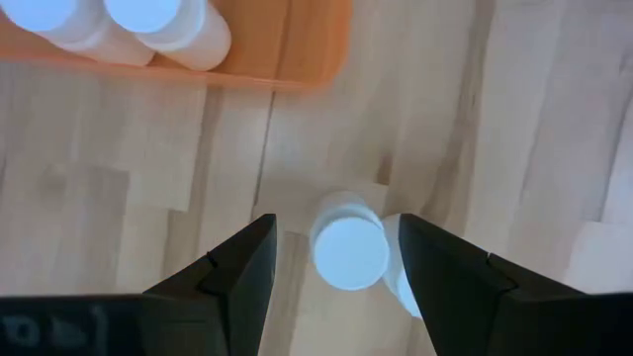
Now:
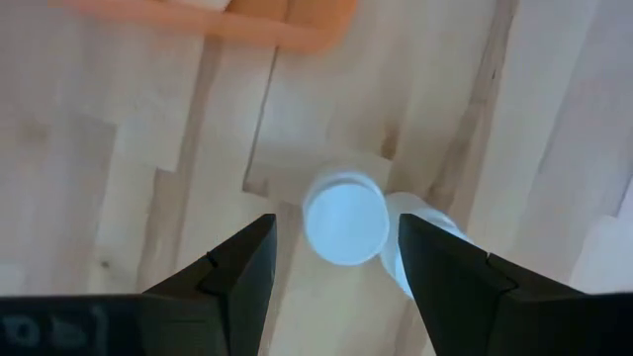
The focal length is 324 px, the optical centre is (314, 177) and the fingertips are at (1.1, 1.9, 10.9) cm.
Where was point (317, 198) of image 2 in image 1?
[323, 231]
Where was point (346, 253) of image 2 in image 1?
[352, 279]
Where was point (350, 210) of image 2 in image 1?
[353, 240]
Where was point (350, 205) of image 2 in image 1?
[352, 235]
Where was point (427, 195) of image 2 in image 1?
[422, 213]
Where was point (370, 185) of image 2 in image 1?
[369, 216]
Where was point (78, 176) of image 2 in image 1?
[95, 222]
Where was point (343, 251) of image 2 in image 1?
[349, 279]
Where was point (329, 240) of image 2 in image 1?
[336, 269]
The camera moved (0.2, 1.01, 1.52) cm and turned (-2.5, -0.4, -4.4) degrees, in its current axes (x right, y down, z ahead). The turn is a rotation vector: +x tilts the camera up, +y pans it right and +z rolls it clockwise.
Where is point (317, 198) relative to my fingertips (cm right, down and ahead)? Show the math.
Same point in image 1: (323, 231)
Lens distortion: small
Corrected for the turn = (323, 231) rotated by (2.5, 0.4, 4.4) degrees = (322, 217)
Disparity in y = 217 − 198 = 19 px
Pixels from centre = 217 − 177 = 40 px
Depth = (focal length × move down − pixels from centre × move ahead) ÷ disparity = (324 × 1.01 − 40 × 1.52) ÷ 19 = (327.24 − 60.8) ÷ 19 = 266.44 ÷ 19 = 14.0 cm
Right of the camera = (x − centre x) × depth ÷ focal length = (317 − 314) × 14.0 ÷ 324 = 0.1 cm
Down from the camera = (y − centre y) × depth ÷ focal length = (198 − 177) × 14.0 ÷ 324 = 0.9 cm
Offset = (right, down, depth) − fingertips = (0.1, 0.9, 14.0) − (1.1, 1.9, 10.9) = (-1.0, -1.0, 3.1) cm
Between the fingers? no
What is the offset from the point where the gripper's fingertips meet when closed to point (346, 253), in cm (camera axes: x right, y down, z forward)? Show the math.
Same point in image 1: (352, 279)
Lens distortion: small
Corrected for the turn = (352, 279) rotated by (2.5, 0.4, 4.4) degrees = (346, 266)
Disparity in y = 266 − 253 = 13 px
Pixels from centre = 266 − 177 = 89 px
Depth = (focal length × move down − pixels from centre × move ahead) ÷ disparity = (324 × 1.01 − 89 × 1.52) ÷ 13 = (327.24 − 135.28) ÷ 13 = 191.96 ÷ 13 = 14.8 cm
Right of the camera = (x − centre x) × depth ÷ focal length = (346 − 314) × 14.8 ÷ 324 = 1.5 cm
Down from the camera = (y − centre y) × depth ÷ focal length = (253 − 177) × 14.8 ÷ 324 = 3.5 cm
Offset = (right, down, depth) − fingertips = (1.5, 3.5, 14.8) − (1.1, 1.9, 10.9) = (0.4, 1.6, 3.9) cm
Between the fingers? no
